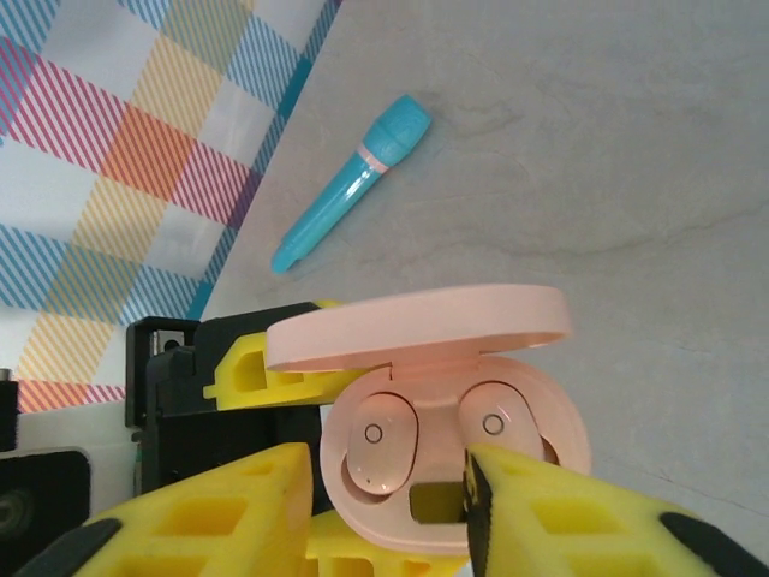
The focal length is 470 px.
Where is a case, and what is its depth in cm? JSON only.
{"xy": [529, 415], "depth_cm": 9.5}
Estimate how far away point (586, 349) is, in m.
0.327
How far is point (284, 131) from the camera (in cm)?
61.4
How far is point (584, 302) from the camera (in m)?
0.336
